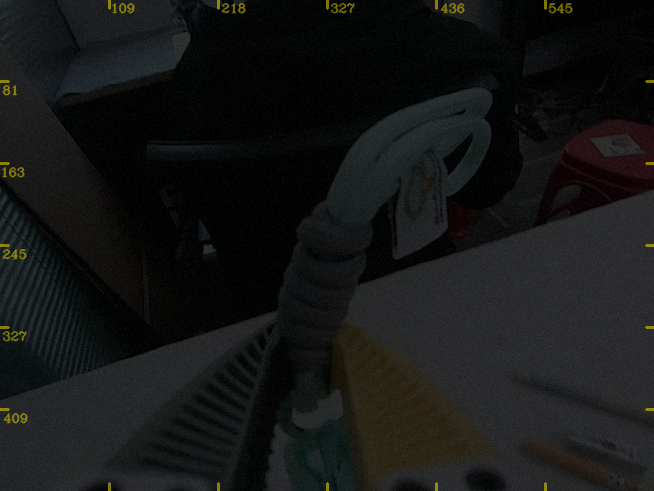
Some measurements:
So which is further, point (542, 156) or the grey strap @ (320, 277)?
Point (542, 156)
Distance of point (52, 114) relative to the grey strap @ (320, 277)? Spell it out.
One hundred thirty-four centimetres
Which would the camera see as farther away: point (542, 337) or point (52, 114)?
Point (52, 114)
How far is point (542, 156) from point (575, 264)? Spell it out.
One hundred sixty-six centimetres
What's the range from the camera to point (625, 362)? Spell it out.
Forty-five centimetres
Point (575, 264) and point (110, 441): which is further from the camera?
Point (575, 264)
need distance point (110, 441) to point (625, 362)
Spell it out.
Fifty-two centimetres
